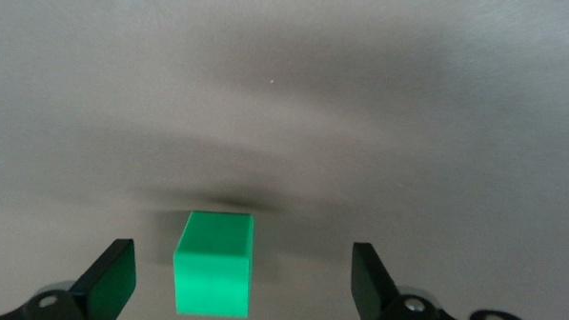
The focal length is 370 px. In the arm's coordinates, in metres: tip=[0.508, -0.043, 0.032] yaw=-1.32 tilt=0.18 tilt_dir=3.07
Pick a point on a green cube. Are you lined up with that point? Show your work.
Green cube: at (213, 276)
Going straight down, the gripper lands at: (243, 264)
Error right in the image ≈ -0.014 m
Error up in the image ≈ -0.007 m
Image right, in the arm's axes = (cos(yaw), sin(yaw)) = (cos(-1.32), sin(-1.32)) = (0.248, -0.969)
Image up, in the arm's axes = (-sin(yaw), cos(yaw)) = (0.969, 0.248)
Move = error right · image right + error up · image up = -0.014 · (0.248, -0.969) + (-0.007) · (0.969, 0.248) = (-0.010, 0.012) m
Goal = tip + move = (0.508, -0.043) + (-0.010, 0.012) = (0.498, -0.031) m
Length of the move = √((-0.010)² + 0.012²) = 0.016 m
Lined up (within 0.02 m)? 0.016 < 0.02, so yes
